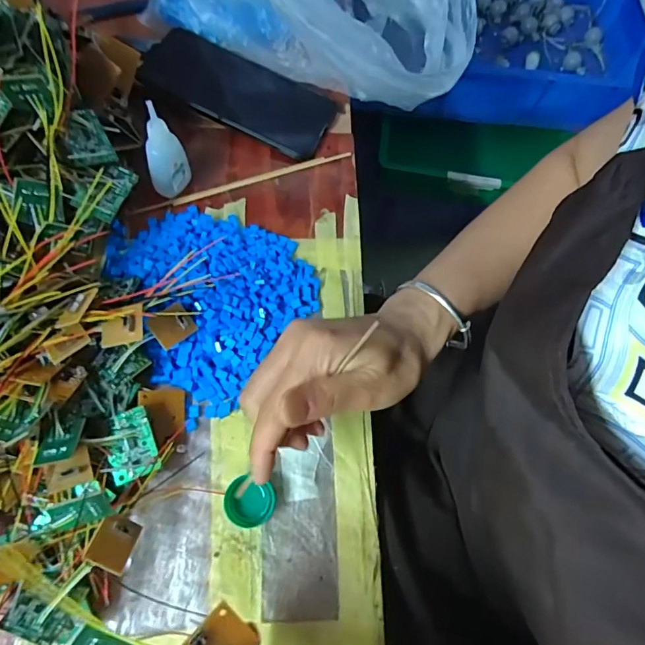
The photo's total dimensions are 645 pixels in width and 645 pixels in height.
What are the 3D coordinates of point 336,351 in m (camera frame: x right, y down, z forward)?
(0.007, 0.015, 0.234)

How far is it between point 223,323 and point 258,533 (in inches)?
5.72

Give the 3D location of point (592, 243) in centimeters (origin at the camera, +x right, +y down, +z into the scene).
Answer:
(11.6, -3.4, 19.6)

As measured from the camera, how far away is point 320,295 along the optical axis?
14.31 inches

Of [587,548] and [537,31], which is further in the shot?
[537,31]

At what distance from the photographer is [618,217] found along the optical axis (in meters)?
0.188

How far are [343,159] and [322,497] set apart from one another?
0.967 ft

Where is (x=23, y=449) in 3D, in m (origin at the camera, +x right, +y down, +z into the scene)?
(-0.184, 0.078, 0.280)

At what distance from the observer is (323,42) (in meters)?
0.380

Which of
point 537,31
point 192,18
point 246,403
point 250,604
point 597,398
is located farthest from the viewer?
point 537,31

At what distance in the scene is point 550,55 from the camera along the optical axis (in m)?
0.987

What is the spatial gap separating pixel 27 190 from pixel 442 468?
36.3 centimetres

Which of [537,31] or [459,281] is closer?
[459,281]

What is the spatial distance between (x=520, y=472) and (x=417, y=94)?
33.9cm

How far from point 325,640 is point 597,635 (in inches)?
6.31

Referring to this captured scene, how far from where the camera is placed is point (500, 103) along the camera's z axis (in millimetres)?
839

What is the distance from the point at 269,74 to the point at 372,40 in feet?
0.417

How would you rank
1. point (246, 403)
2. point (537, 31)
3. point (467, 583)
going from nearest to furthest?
1. point (246, 403)
2. point (467, 583)
3. point (537, 31)

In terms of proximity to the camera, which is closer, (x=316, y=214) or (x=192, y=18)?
(x=316, y=214)

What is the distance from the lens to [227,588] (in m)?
0.284

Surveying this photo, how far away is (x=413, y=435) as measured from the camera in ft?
1.274

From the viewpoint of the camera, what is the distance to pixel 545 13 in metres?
1.021

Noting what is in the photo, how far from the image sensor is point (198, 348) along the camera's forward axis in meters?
0.333
